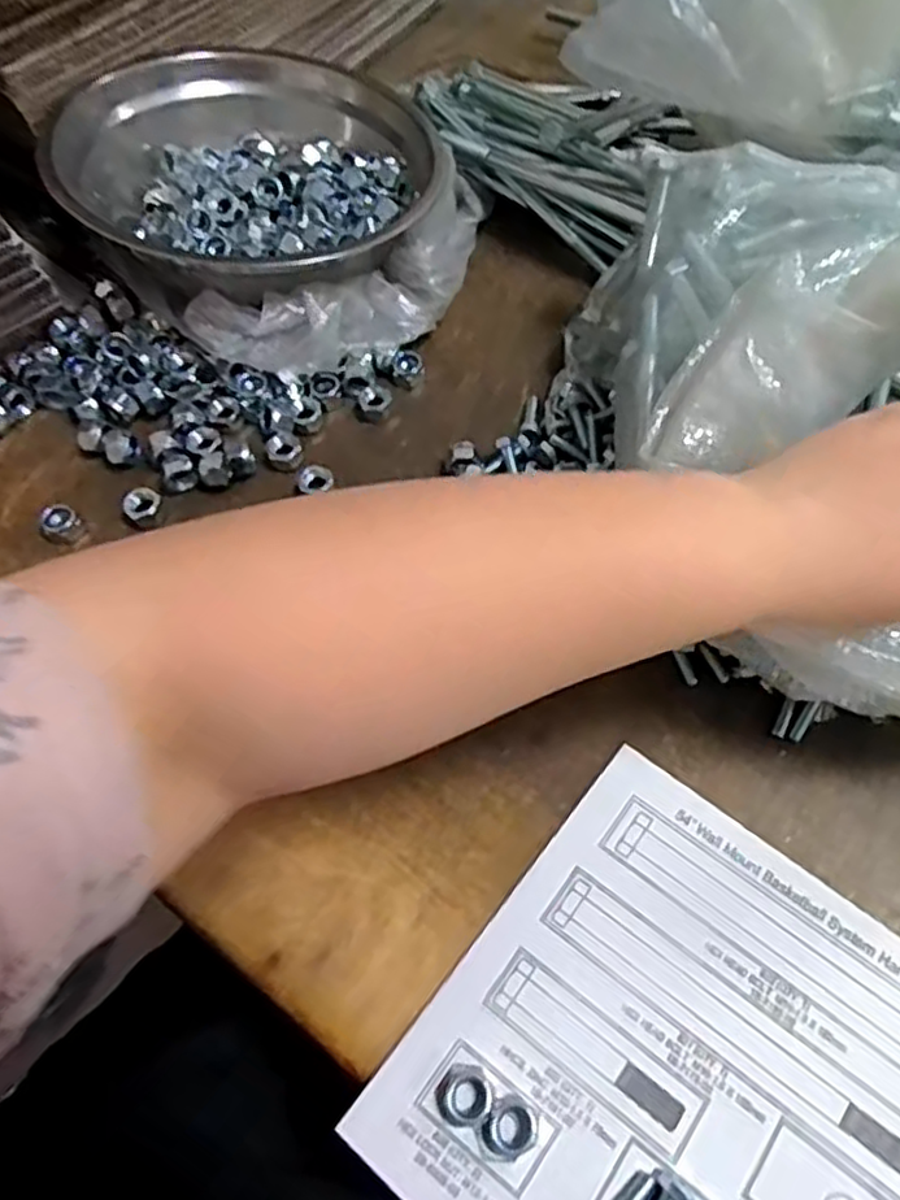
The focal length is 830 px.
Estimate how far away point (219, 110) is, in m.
0.44
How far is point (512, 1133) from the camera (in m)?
0.30
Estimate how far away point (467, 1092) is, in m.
0.30
